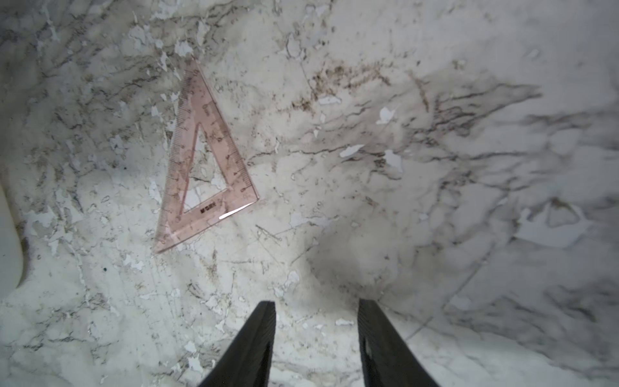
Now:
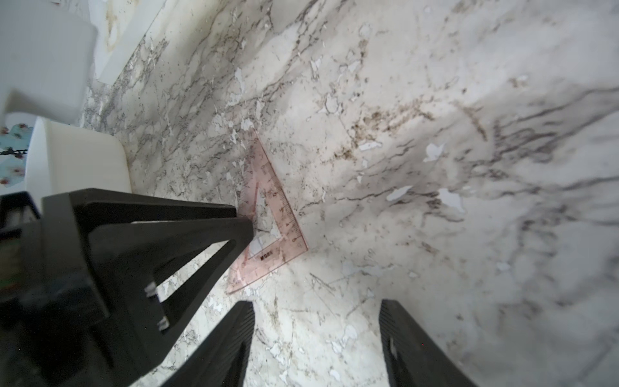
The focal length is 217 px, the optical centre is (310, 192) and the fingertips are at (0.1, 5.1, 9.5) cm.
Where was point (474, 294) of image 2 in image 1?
[400, 239]
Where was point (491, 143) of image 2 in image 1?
[431, 115]
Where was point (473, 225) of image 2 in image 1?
[407, 183]
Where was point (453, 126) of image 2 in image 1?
[404, 95]
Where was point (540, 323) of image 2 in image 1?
[439, 257]
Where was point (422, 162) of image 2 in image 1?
[375, 124]
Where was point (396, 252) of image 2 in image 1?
[342, 204]
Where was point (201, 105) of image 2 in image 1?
[110, 7]
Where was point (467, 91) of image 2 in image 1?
[420, 64]
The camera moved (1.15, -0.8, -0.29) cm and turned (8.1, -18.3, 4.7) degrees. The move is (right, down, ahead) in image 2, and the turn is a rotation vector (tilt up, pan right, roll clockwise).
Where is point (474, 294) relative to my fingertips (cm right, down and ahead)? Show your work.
Same point in image 1: (400, 239)
Lens distortion: small
Without the rotation = (400, 239) rotated by (-8.1, 18.3, -4.7) degrees = (511, 275)
Disparity in x = 511 - 474 = 37 px
Pixels from centre = 511 - 310 = 201 px
Depth = (focal length * move right - pixels from centre * move ahead) / disparity = (217 * 1.15 - 201 * (-0.29)) / 37 = (249.55 - (-58.29)) / 37 = 307.84 / 37 = 8.3 cm
Right of the camera ≈ 6.3 cm
Down from the camera ≈ 3.7 cm
Offset = (right, down, depth) - fingertips = (6.3, 3.7, 8.3) - (0.1, 5.1, 9.5) = (6.2, -1.4, -1.2) cm
Between the fingers? no
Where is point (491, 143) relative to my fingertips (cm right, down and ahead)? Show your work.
Same point in image 1: (431, 115)
Lens distortion: small
Without the rotation = (431, 115) rotated by (-8.1, 18.3, -4.7) degrees = (528, 118)
Disparity in x = 528 - 491 = 37 px
Pixels from centre = 528 - 310 = 218 px
Depth = (focal length * move right - pixels from centre * move ahead) / disparity = (217 * 1.15 - 218 * (-0.29)) / 37 = (249.55 - (-63.22)) / 37 = 312.77 / 37 = 8.5 cm
Right of the camera = (x - centre x) * depth / focal length = (491 - 310) * 8.5 / 217 = 7.1 cm
Down from the camera = (y - centre y) * depth / focal length = (143 - 192) * 8.5 / 217 = -1.9 cm
Offset = (right, down, depth) - fingertips = (7.1, -1.9, 8.5) - (0.1, 5.1, 9.5) = (7.0, -7.0, -1.0) cm
Between the fingers? no
